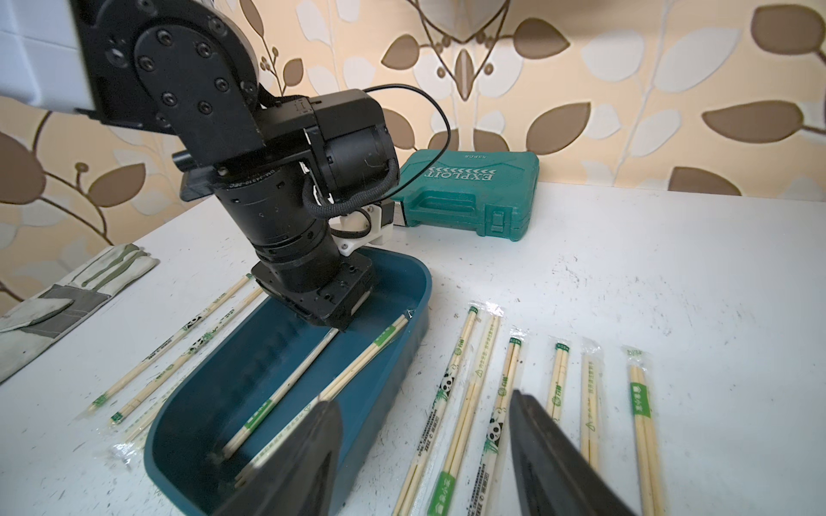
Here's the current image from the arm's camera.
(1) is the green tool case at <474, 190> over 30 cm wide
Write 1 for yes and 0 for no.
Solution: 0
